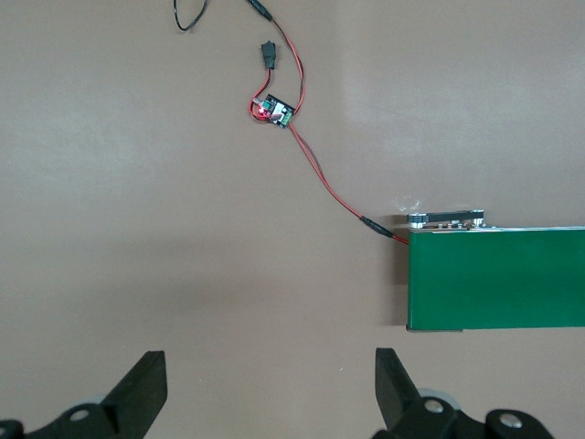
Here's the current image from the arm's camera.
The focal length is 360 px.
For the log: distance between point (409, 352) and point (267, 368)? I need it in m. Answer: Looks like 0.249 meters.
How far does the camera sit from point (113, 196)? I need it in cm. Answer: Approximately 58.8 centimeters.
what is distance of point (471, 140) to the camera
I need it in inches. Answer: It's 21.9 inches away.
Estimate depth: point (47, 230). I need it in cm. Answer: 59.9 centimeters from the camera.
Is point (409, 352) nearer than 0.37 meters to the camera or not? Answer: Nope
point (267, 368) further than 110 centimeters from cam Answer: Nope
